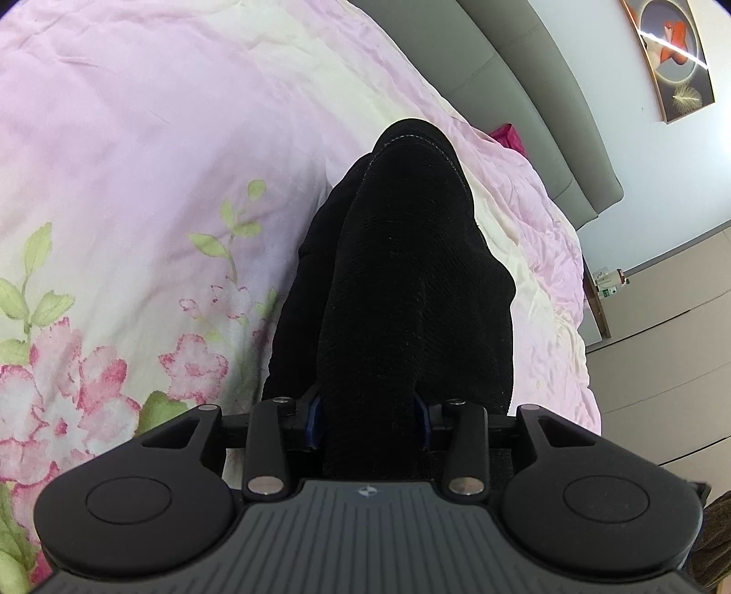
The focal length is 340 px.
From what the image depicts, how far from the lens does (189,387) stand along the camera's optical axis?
147mm

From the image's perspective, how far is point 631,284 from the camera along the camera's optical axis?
1796 mm

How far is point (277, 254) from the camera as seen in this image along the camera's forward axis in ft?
0.744

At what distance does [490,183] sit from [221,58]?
1.984 feet

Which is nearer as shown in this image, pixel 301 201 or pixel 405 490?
pixel 405 490

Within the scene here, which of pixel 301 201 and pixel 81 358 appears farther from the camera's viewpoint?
pixel 301 201

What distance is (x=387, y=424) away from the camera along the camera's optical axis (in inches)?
4.09

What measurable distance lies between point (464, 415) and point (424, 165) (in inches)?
4.97

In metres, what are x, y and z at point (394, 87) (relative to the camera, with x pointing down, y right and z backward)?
(-0.402, 0.050, -0.535)

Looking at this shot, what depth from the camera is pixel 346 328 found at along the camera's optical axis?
0.388 feet

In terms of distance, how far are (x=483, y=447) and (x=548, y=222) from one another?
3.603 feet

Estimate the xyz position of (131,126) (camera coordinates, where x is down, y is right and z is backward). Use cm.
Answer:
(-11.7, -15.5, -16.1)

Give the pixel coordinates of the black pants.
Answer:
[411, 283]

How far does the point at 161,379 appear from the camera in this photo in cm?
13.7

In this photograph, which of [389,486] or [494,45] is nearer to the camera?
[389,486]

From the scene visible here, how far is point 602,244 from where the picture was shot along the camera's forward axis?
5.431 feet

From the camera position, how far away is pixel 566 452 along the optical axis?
0.063 meters

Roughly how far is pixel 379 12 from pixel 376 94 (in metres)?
0.602
